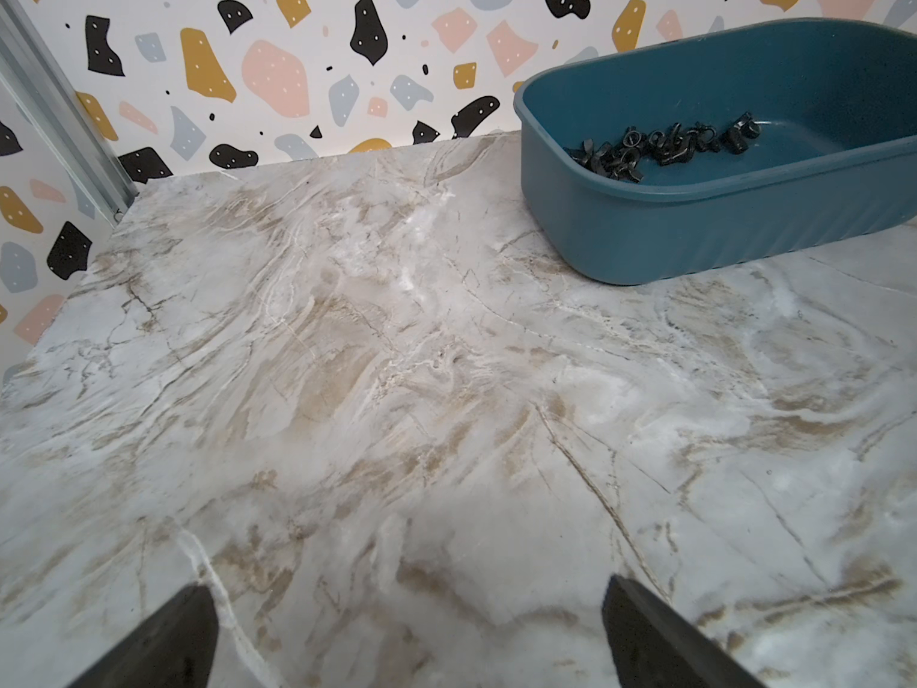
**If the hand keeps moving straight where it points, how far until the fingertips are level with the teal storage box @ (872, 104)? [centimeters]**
25.4

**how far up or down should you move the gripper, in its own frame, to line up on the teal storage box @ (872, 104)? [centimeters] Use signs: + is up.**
+11.6

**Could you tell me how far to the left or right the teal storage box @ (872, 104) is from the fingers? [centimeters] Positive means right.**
+30.7

